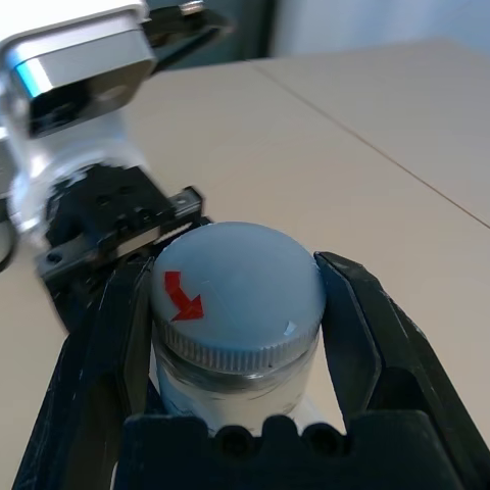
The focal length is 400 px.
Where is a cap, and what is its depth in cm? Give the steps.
Position in the image: (234, 290)
Endpoints: (151, 298), (325, 298)
Apparent size = 325 − 151 = 174 px
True size ≈ 4.8 cm
Depth = focal length × true size / apparent size = 400 × 4.8 / 174 = 11.0 cm
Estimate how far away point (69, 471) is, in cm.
6.4
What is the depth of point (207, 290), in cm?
11.1
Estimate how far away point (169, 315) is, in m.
0.11
